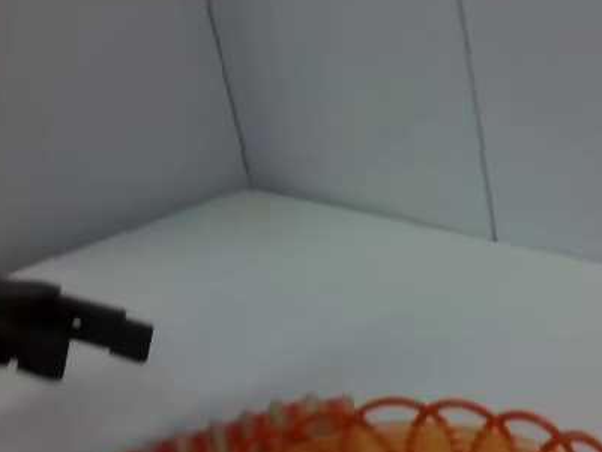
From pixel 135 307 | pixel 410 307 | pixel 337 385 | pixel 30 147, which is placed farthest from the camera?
pixel 30 147

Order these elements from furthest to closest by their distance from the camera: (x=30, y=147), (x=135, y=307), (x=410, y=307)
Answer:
(x=30, y=147) > (x=135, y=307) > (x=410, y=307)

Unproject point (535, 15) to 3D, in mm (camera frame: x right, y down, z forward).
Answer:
(159, -143, 614)

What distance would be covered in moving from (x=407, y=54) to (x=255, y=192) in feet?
1.087

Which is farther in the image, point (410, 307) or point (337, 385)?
point (410, 307)

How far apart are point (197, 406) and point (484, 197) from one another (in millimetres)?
295

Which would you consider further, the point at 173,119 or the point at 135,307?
the point at 173,119

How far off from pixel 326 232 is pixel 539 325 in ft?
0.988

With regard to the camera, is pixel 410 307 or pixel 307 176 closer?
pixel 410 307

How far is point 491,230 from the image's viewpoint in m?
0.726

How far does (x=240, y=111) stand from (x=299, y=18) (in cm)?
18.4

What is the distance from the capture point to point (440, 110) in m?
0.731

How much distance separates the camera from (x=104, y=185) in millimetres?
973

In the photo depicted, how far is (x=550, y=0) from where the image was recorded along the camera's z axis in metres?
0.600

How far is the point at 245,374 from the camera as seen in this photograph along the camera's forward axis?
1.933 feet

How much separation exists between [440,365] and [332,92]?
14.76 inches

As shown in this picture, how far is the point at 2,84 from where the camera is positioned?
0.905 meters

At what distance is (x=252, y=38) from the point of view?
0.941 meters

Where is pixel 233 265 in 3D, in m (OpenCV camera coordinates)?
(-0.059, 0.034, 0.801)

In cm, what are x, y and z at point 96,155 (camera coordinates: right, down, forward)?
(-21.4, -7.4, 96.3)

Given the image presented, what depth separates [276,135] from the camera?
3.167 ft

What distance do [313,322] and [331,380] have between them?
9.5cm

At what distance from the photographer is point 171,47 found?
990mm
